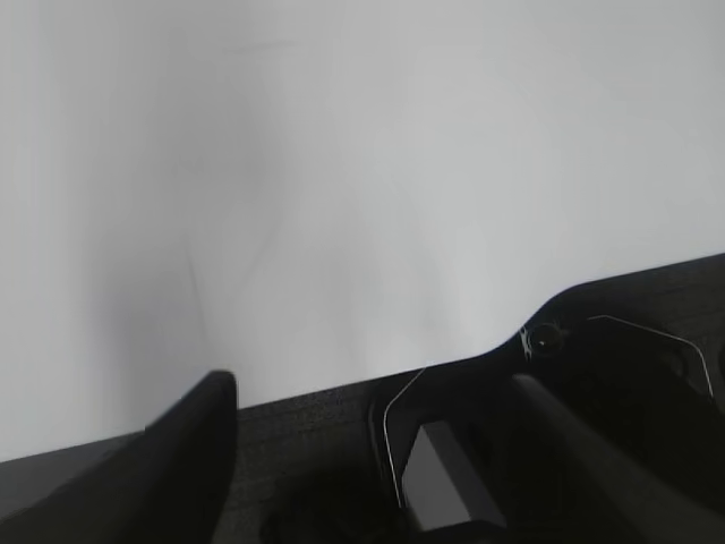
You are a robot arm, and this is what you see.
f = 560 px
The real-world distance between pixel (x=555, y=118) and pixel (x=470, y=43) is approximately six centimetres.
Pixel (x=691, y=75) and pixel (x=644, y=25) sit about four centimetres from each other.
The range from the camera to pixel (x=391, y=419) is ninety-one centimetres.
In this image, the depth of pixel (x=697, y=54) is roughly twenty-nine centimetres.
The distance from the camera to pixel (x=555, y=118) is twenty-nine centimetres.
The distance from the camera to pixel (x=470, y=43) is twenty-nine centimetres.
